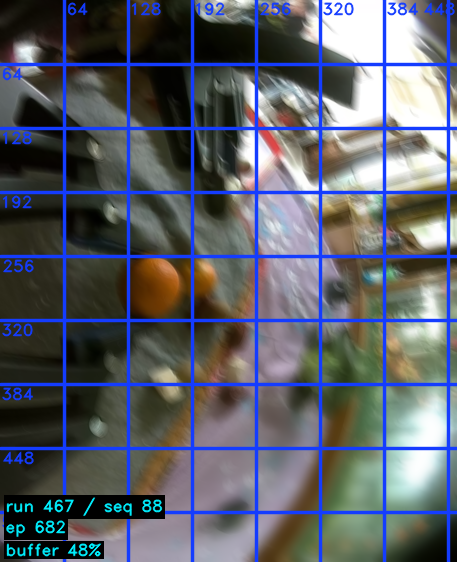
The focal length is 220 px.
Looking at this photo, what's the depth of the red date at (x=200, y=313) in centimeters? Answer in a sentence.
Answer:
Along the camera's viewing axis, the red date at (x=200, y=313) is 18.0 cm out.
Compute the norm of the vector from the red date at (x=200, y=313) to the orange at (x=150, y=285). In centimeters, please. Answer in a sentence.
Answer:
The distance separating the red date at (x=200, y=313) and the orange at (x=150, y=285) is roughly 8.6 cm.
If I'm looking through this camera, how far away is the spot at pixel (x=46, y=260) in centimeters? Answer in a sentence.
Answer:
The photo places the spot at pixel (x=46, y=260) at a depth of 11.6 cm.
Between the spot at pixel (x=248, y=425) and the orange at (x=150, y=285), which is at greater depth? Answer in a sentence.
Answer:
Of the spot at pixel (x=248, y=425) and the orange at (x=150, y=285), the one sitting further away is the spot at pixel (x=248, y=425).
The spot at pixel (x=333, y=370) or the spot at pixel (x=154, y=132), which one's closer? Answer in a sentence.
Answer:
Weighing the spot at pixel (x=154, y=132) against the spot at pixel (x=333, y=370) for camera distance, the nearer is the spot at pixel (x=154, y=132).
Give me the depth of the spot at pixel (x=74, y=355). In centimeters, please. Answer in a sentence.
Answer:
In this image, the depth of the spot at pixel (x=74, y=355) is roughly 6.1 cm.
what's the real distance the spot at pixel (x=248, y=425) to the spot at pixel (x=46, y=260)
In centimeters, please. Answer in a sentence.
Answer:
Measured point to point, the spot at pixel (x=248, y=425) and the spot at pixel (x=46, y=260) are 27.4 cm apart.
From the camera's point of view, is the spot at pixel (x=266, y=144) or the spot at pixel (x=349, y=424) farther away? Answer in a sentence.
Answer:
Out of the spot at pixel (x=349, y=424) and the spot at pixel (x=266, y=144), the one further from the camera is the spot at pixel (x=349, y=424).
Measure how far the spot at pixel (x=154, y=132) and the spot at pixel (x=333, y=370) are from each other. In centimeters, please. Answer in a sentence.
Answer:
As the crow flies, the spot at pixel (x=154, y=132) to the spot at pixel (x=333, y=370) is 39.8 cm.
